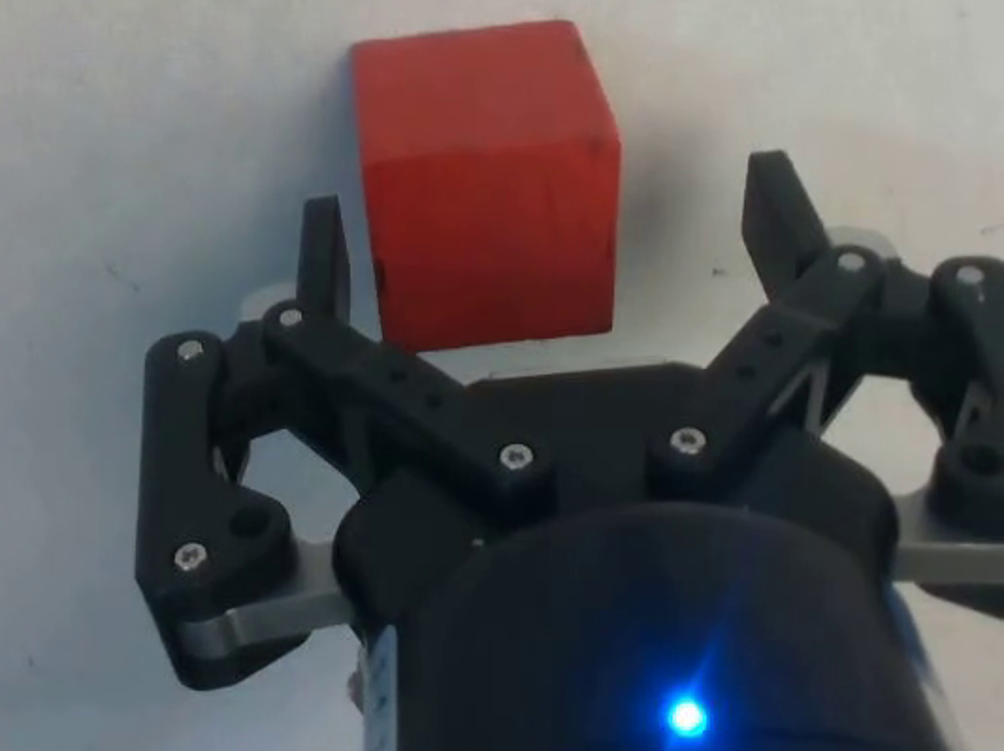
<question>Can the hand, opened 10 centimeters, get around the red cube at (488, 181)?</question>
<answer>yep</answer>
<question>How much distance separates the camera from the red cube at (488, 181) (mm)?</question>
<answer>211 millimeters</answer>
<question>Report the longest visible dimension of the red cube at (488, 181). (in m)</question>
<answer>0.067 meters</answer>
